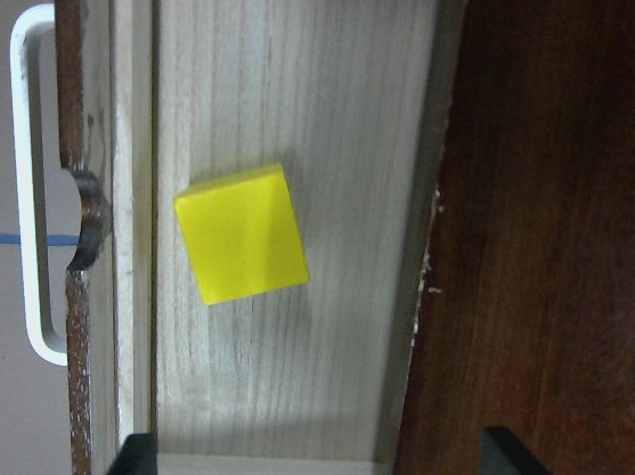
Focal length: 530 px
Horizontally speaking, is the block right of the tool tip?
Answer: nope
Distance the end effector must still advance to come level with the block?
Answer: 0.076 meters
